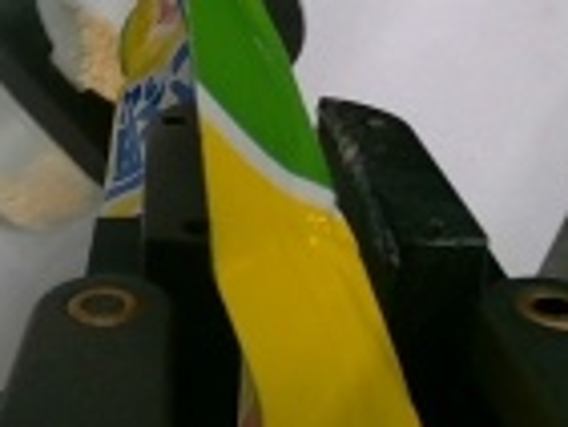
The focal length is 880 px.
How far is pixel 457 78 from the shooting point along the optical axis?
0.38 m

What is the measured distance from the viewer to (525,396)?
69 mm

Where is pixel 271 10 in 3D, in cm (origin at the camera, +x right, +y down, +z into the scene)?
(-0.3, -5.1, 21.8)

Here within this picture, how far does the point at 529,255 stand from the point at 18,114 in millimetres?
255

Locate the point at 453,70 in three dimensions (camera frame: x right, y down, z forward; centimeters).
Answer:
(7.0, -6.1, 37.6)

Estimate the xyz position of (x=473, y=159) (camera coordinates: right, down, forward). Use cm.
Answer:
(7.7, -2.3, 37.4)

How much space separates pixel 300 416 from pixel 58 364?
20mm

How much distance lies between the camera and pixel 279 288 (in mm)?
79

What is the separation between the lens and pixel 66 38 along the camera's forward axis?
183mm

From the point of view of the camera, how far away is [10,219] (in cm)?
24.6

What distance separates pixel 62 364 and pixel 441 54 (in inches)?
12.85

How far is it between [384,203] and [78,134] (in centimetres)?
10.9

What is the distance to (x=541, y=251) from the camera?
0.39m

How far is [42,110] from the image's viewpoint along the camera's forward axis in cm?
18.3

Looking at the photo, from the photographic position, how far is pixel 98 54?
0.19m

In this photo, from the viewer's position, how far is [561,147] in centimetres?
41.0
